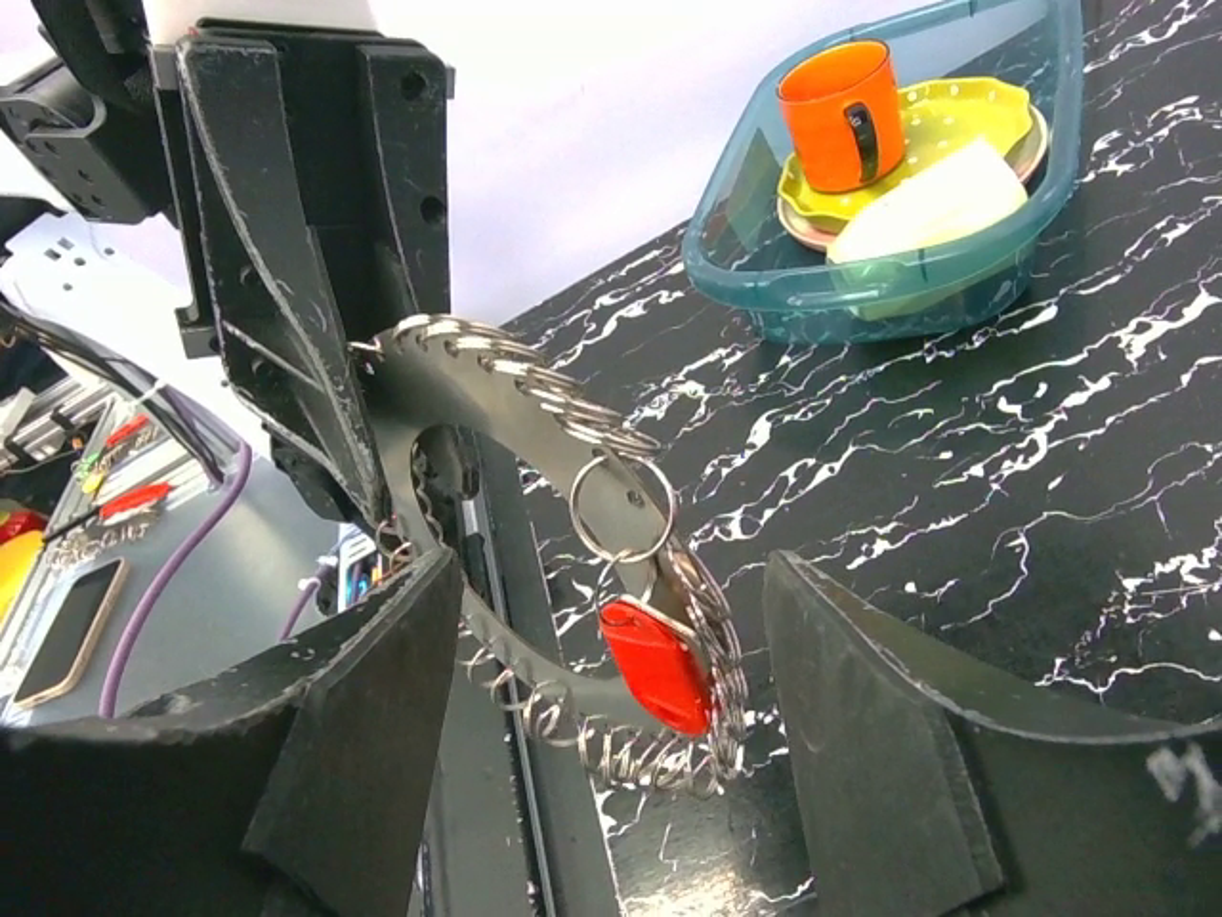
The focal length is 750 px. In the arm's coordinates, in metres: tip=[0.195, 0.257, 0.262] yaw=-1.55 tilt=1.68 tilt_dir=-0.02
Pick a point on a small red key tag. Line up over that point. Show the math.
Small red key tag: pixel (663, 677)
Spot straight below the gripper: (645, 615)
Offset right in the image ~ -0.002 m
Offset up in the image ~ -0.006 m
Image right, in the arm's axes = (cos(yaw), sin(yaw)) = (cos(-1.55), sin(-1.55)) = (0.021, -1.000)
Image up, in the arm's axes = (-sin(yaw), cos(yaw)) = (1.000, 0.021)
Move = offset right * image right + offset up * image up = -0.002 * (0.021, -1.000) + (-0.006) * (1.000, 0.021) = (-0.006, 0.002) m
Goal = tip + move = (0.195, 0.257) + (-0.006, 0.002) = (0.189, 0.259) m
Distance to move = sqrt((-0.006)**2 + 0.002**2) = 0.006 m
Lined up before the move (within 0.02 m)? 0.006 < 0.02, so yes
